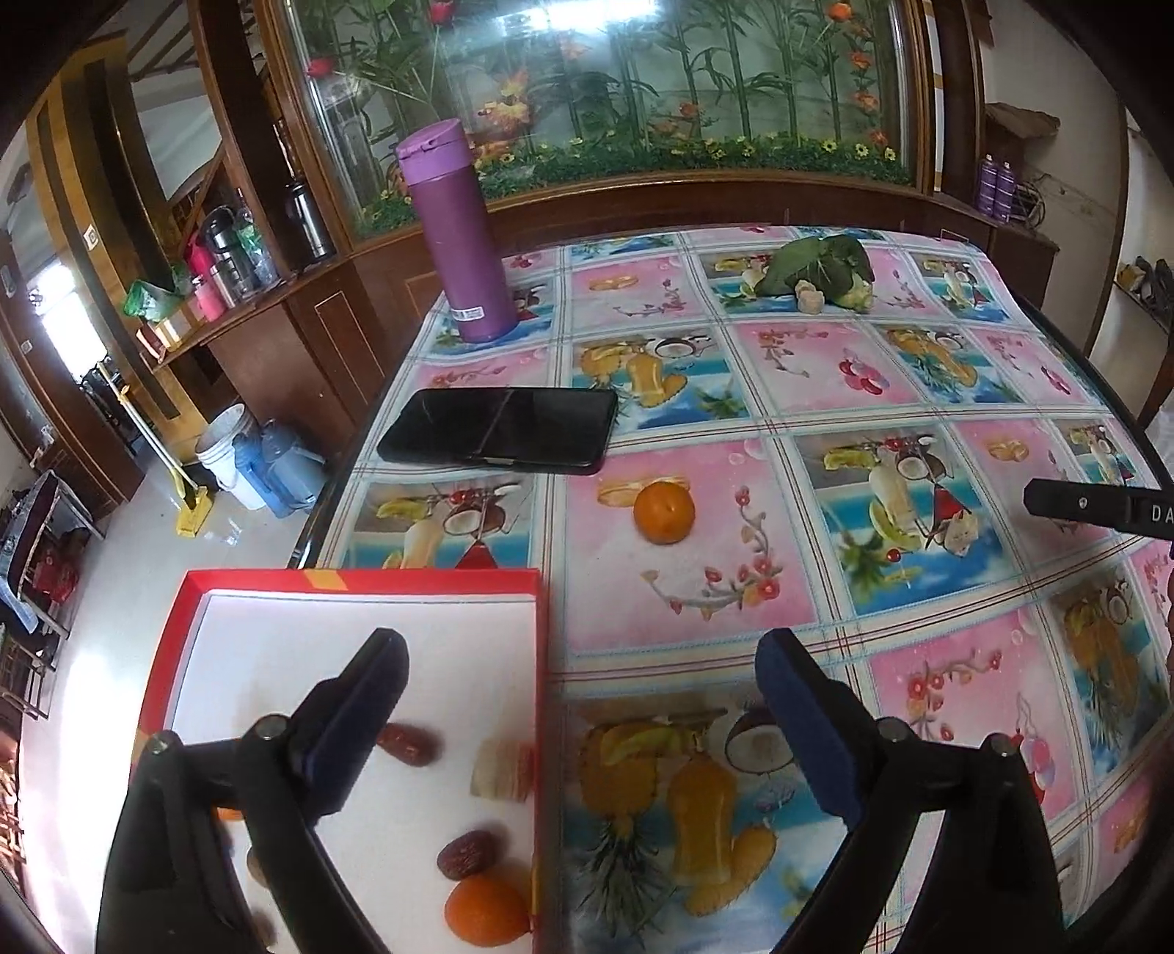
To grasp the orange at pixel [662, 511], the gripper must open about 0.031m.
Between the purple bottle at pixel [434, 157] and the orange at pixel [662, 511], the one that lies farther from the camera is the purple bottle.
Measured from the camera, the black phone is 0.299m away.
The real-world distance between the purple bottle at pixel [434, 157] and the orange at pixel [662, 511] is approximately 0.333m.
